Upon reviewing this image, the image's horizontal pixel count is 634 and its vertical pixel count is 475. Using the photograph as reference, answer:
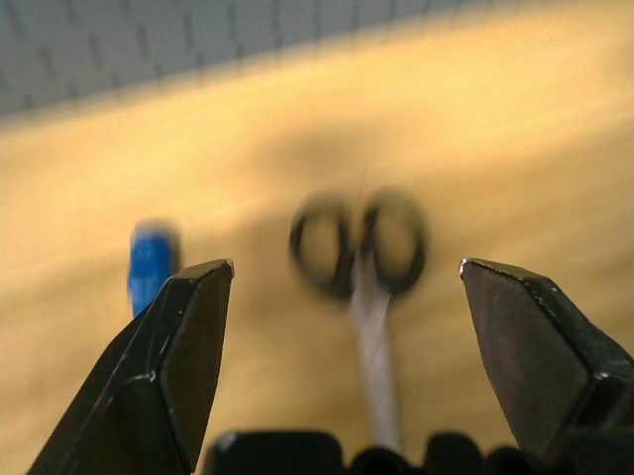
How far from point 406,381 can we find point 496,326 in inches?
3.45

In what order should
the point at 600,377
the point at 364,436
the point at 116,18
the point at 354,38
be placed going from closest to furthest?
1. the point at 600,377
2. the point at 364,436
3. the point at 116,18
4. the point at 354,38

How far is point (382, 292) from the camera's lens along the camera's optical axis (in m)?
0.18

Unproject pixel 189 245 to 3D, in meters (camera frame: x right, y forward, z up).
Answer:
(-0.064, 0.197, -0.003)

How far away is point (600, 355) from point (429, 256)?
13.0cm

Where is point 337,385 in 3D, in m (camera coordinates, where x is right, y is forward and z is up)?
(0.009, 0.166, -0.063)

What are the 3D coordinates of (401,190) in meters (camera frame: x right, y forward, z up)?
(0.045, 0.209, 0.026)

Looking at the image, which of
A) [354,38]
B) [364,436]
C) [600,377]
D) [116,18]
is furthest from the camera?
[354,38]

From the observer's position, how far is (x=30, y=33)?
7.34 inches

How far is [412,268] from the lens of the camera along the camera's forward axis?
18.8 cm

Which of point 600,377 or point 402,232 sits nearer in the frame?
point 600,377

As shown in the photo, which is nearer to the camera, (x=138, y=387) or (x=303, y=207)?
(x=138, y=387)

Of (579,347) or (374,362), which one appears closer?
(579,347)

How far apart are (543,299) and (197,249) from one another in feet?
0.52

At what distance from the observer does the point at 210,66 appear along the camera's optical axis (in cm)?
23.0

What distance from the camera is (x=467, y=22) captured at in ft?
0.84

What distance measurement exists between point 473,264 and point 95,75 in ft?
0.73

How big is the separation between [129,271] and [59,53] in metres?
0.12

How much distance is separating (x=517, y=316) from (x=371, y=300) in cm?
10.2

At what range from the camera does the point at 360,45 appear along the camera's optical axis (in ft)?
0.81

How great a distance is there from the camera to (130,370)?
62mm

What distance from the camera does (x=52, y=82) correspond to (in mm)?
210

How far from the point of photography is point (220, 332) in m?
0.09
